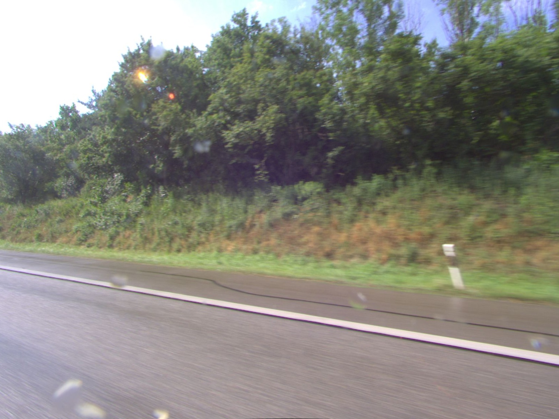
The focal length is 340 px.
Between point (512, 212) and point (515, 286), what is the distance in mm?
3611

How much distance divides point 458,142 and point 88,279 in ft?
46.7

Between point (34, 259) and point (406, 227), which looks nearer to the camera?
point (406, 227)

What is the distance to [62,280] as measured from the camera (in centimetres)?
844

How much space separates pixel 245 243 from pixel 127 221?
947 cm

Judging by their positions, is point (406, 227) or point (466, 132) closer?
point (406, 227)

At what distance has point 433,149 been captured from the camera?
1475 cm

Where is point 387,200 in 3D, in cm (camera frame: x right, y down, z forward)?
(422, -35, 1331)

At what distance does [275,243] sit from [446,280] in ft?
21.3

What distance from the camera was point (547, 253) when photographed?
28.9 ft

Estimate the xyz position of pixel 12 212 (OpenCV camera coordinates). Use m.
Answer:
(-23.21, 0.30, 30.17)

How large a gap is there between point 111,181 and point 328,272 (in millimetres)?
20658

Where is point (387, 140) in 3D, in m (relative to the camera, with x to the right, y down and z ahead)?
(4.76, -2.94, 15.09)

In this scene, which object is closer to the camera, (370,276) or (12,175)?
(370,276)

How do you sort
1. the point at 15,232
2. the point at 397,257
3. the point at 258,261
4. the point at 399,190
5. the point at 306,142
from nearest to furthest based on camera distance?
1. the point at 397,257
2. the point at 258,261
3. the point at 399,190
4. the point at 306,142
5. the point at 15,232

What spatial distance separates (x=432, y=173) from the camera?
13.6m

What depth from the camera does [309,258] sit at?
38.3ft

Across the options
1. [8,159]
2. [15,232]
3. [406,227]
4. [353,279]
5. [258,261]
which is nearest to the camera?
[353,279]

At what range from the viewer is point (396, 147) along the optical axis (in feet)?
59.4

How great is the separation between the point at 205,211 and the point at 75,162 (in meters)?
21.0

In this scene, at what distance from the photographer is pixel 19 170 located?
106 ft

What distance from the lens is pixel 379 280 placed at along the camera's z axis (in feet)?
28.2

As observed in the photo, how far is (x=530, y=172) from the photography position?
11.8 metres
